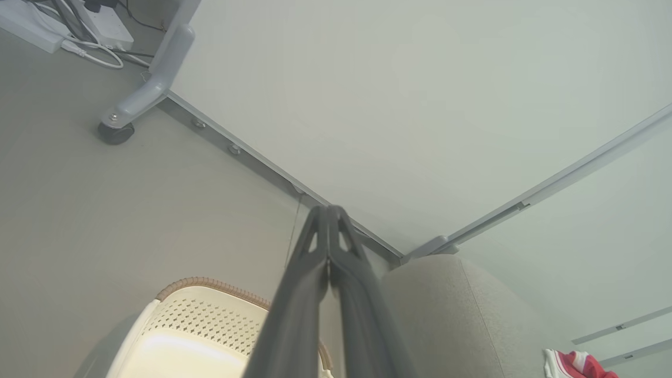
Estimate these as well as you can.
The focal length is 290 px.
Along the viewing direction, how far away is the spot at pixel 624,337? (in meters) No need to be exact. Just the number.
1.25
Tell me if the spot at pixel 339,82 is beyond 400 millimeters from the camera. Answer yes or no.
Yes.
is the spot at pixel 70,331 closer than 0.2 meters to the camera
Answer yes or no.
No.
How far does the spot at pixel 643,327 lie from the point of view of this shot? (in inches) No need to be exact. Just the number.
47
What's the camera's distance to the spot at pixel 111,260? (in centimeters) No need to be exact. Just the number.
45
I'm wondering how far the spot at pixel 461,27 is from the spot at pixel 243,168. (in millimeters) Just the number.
612
